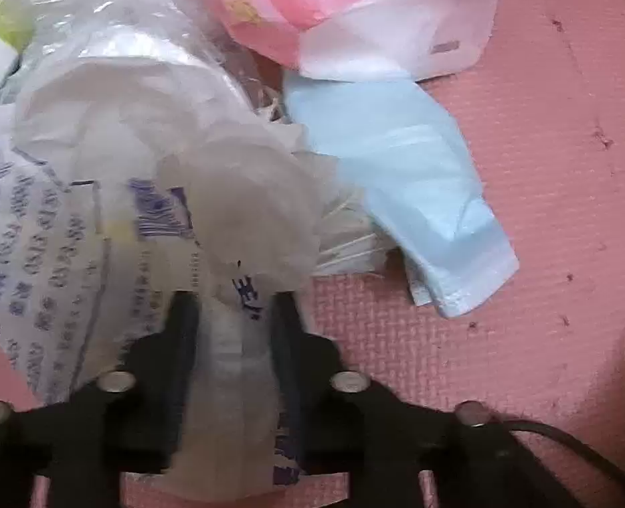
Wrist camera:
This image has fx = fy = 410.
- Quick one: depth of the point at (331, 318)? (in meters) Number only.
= 0.162
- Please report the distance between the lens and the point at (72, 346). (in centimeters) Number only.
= 10.4
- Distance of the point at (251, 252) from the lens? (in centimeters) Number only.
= 11.6
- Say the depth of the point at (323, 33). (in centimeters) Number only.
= 12.0
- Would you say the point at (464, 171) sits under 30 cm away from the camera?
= Yep.
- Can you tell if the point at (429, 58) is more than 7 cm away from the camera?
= Yep.
